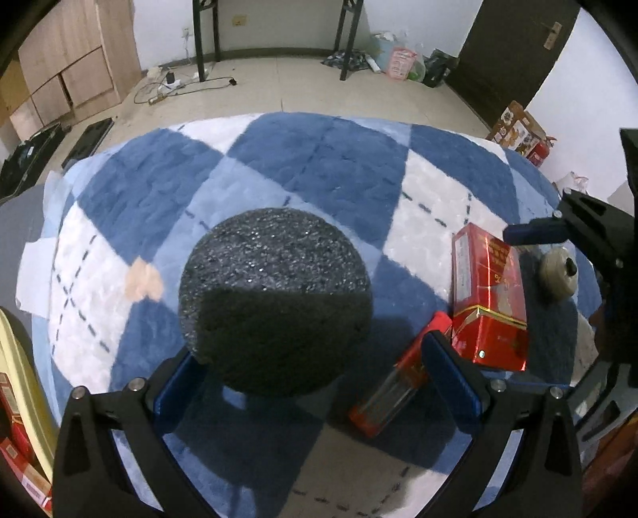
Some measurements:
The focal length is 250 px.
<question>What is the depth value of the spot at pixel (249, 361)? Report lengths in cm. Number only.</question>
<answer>7</answer>
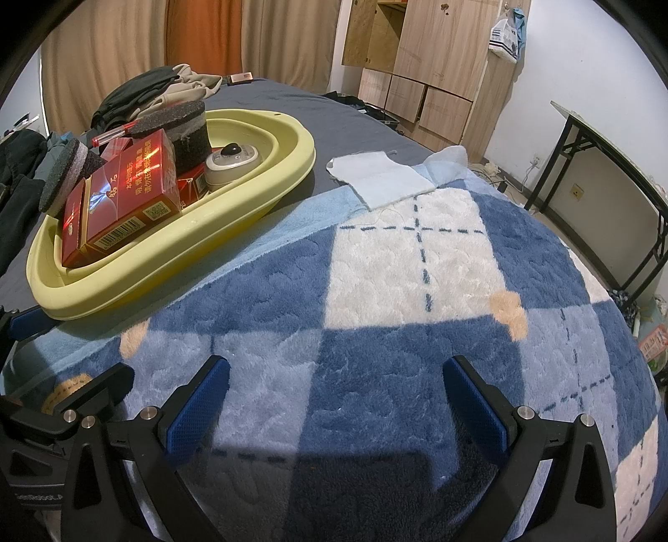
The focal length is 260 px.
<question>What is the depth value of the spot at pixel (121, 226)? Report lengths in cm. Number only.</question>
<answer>11</answer>
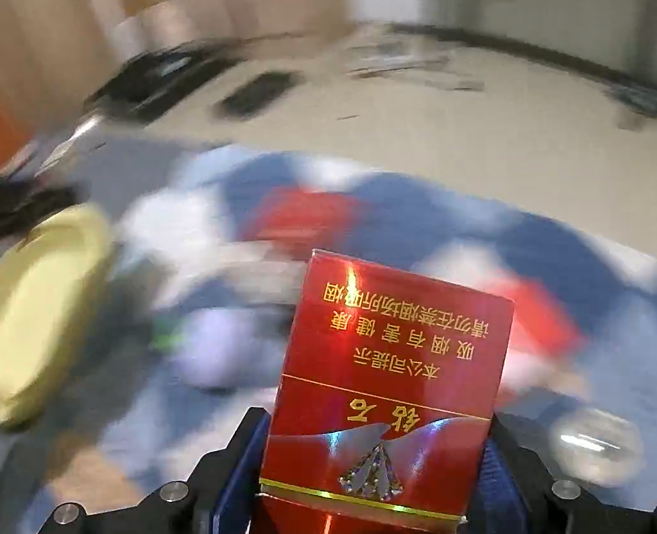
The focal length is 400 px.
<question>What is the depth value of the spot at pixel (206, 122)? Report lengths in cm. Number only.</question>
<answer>145</answer>
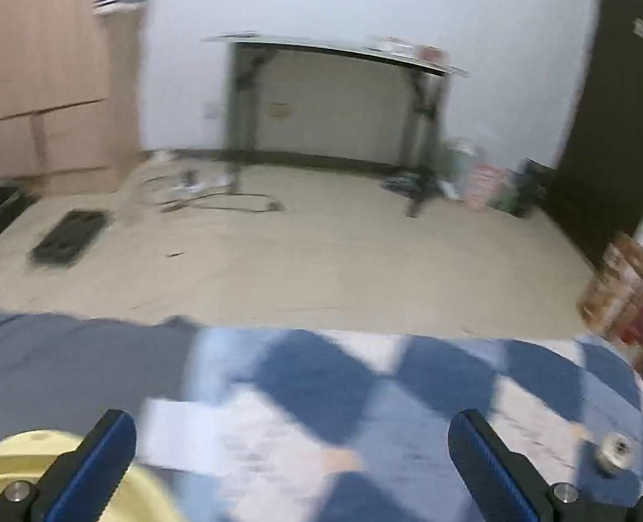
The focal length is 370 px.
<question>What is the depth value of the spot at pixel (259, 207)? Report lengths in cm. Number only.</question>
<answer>148</answer>
